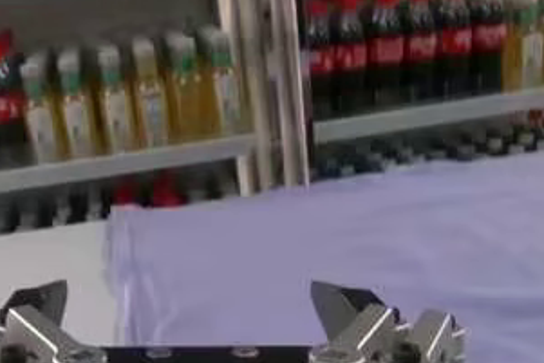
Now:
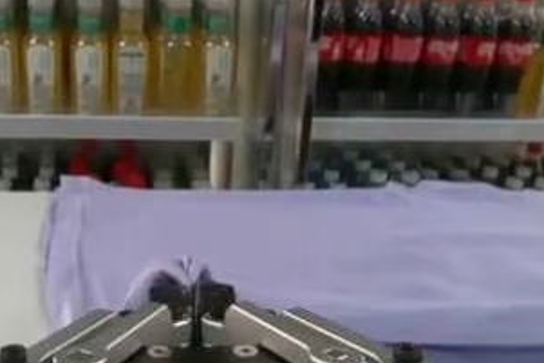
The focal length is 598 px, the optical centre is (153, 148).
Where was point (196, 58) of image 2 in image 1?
[206, 89]
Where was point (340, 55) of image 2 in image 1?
[332, 65]
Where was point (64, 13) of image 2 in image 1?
[89, 71]
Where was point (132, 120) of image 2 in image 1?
[161, 150]
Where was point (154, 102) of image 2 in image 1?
[177, 132]
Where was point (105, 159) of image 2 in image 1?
[144, 187]
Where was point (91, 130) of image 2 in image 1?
[127, 165]
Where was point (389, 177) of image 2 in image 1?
[398, 164]
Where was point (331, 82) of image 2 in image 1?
[328, 89]
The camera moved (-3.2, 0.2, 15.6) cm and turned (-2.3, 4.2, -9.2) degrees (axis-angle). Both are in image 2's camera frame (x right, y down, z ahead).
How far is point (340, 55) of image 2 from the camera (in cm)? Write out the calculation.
Same point in image 1: (332, 65)
Lens distortion: small
With the camera's turn undone = (332, 65) rotated by (2.3, -4.2, 9.2) degrees = (299, 68)
Disparity in x = 299 - 340 = -41 px
Pixels from centre = 299 - 153 = 146 px
Depth = (focal length * move right - pixels from centre * move ahead) / disparity = (598 * (-3.2) - 146 * 15.6) / (-41) = (-1913.6 - 2277.6) / (-41) = -4191.2 / (-41) = 102.2 cm
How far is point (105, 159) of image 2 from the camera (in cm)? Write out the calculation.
Same point in image 1: (144, 187)
Lens distortion: small
With the camera's turn undone = (144, 187) rotated by (2.3, -4.2, 9.2) degrees = (96, 158)
Disparity in x = 96 - 105 = -9 px, too small to triangulate
Depth: about 112.5 cm
